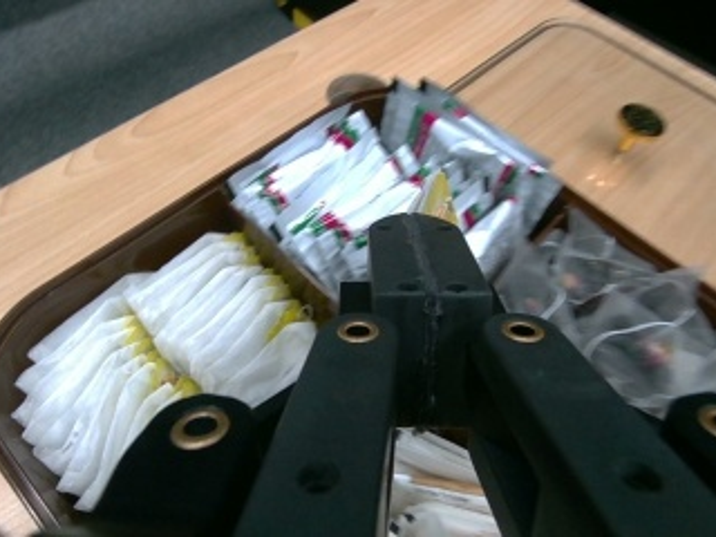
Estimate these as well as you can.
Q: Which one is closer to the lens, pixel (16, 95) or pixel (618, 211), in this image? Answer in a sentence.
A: Of pixel (16, 95) and pixel (618, 211), the one in front from the camera's view is pixel (618, 211).
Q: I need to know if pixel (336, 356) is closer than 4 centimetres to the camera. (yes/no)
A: no
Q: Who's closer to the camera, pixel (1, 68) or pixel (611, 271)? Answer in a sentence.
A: When pixel (1, 68) and pixel (611, 271) are compared by distance to the camera, the closer is pixel (611, 271).
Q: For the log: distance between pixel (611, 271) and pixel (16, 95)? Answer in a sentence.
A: Pixel (611, 271) and pixel (16, 95) are 150.1 centimetres apart.
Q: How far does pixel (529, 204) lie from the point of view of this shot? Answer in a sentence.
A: The range from the camera to pixel (529, 204) is 24.3 centimetres.
